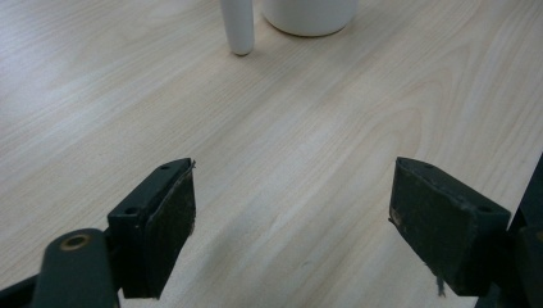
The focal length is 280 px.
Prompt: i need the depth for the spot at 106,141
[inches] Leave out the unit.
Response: 5.9

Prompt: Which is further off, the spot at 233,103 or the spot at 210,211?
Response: spot at 233,103

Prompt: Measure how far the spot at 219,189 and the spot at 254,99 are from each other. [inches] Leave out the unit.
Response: 2.4

